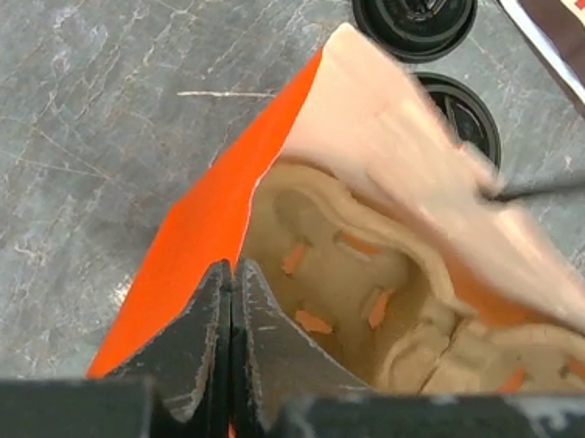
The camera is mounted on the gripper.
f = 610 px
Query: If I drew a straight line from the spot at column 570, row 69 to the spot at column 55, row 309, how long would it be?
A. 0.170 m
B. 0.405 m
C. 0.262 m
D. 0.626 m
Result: B
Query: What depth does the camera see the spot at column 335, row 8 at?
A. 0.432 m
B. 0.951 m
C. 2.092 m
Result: A
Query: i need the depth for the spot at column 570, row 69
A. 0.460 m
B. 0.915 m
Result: A
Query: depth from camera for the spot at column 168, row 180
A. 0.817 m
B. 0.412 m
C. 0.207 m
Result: B
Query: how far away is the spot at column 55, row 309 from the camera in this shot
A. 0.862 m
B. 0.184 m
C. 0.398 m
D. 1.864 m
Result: C
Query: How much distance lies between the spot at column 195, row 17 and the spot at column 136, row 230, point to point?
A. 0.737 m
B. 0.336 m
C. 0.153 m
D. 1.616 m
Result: C
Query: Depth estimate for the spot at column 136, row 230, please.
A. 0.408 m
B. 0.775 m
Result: A
